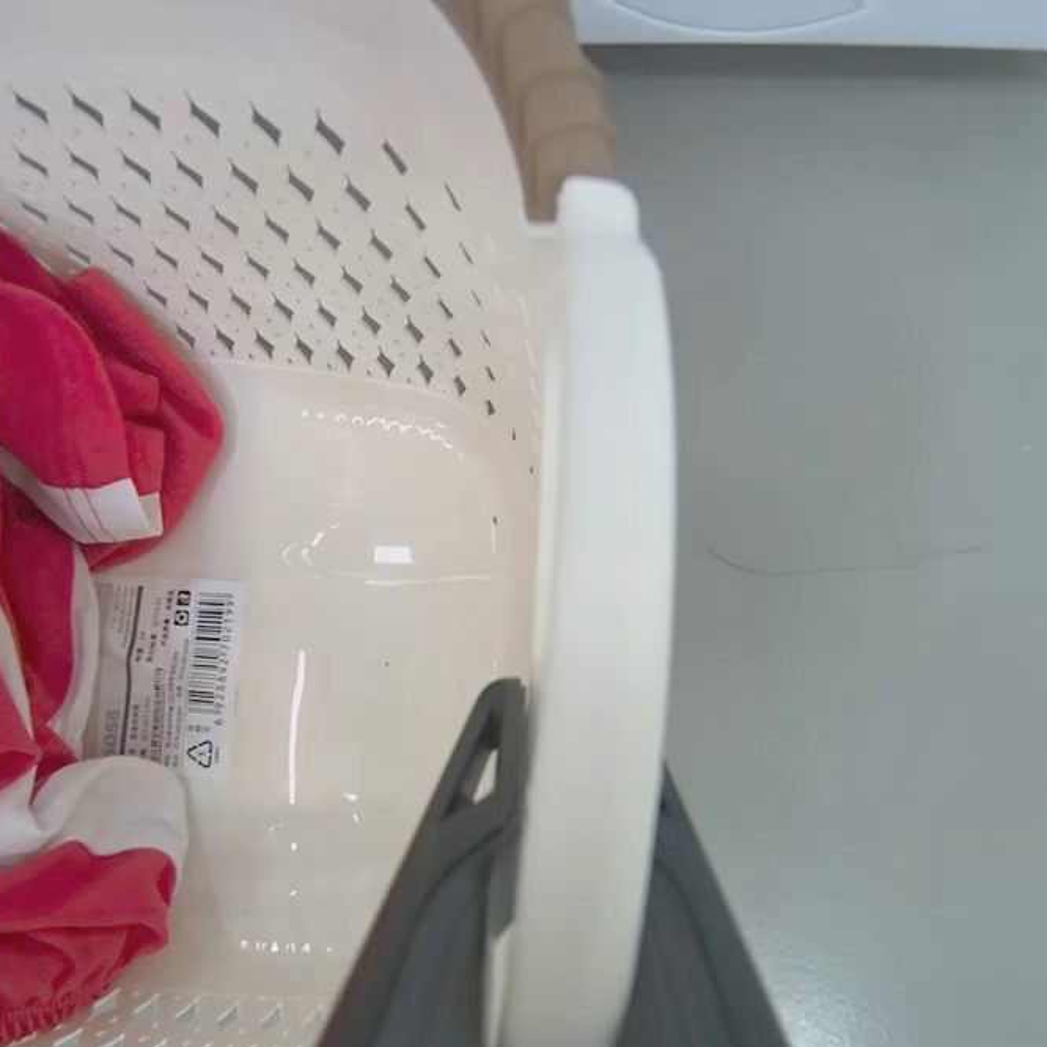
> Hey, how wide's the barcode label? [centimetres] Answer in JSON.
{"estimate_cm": 3.9}
